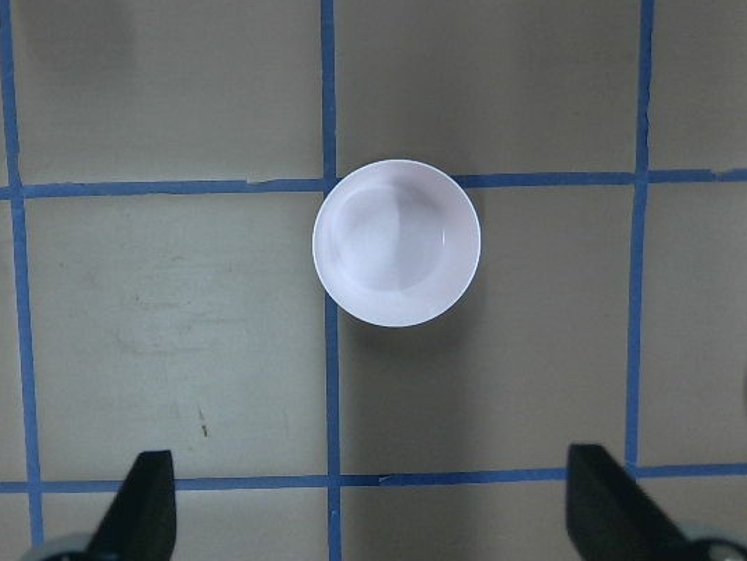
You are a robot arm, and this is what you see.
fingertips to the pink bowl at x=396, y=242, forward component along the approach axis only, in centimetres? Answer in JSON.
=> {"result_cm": 33.9}
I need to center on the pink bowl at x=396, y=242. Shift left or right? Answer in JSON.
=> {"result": "right"}
